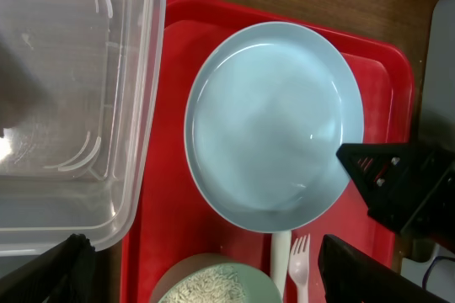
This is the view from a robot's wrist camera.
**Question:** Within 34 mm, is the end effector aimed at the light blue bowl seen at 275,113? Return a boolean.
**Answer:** false

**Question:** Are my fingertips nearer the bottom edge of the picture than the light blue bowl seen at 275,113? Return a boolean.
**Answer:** true

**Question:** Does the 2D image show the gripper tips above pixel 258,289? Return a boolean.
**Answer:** true

